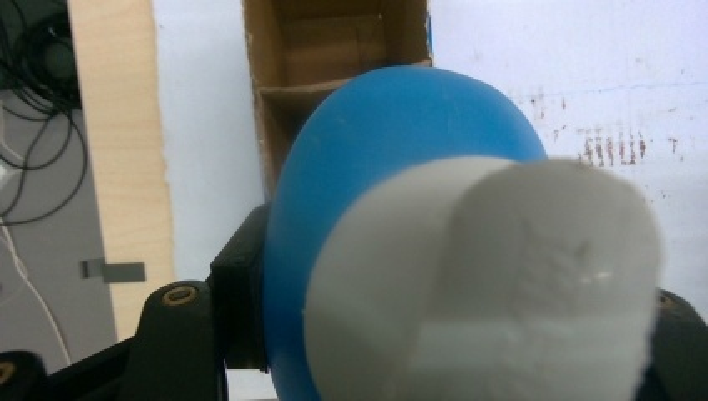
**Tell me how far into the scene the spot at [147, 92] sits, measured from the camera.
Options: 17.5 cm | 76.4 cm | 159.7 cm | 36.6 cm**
36.6 cm

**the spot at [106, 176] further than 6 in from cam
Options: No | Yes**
Yes

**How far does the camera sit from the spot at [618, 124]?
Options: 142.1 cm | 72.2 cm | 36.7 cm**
36.7 cm

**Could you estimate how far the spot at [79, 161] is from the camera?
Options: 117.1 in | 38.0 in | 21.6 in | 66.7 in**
38.0 in

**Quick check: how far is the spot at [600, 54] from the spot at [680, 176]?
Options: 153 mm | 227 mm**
153 mm

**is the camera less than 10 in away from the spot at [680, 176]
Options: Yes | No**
No

